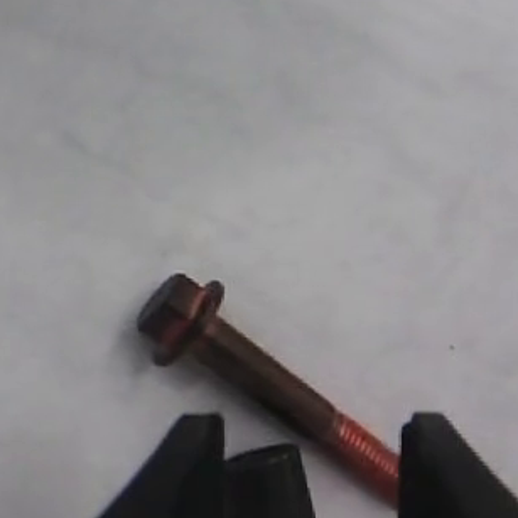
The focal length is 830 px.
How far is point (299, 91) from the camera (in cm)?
20.0
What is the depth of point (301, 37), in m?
0.202
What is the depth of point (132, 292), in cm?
17.6
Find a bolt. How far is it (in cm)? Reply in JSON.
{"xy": [181, 321], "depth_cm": 16.5}
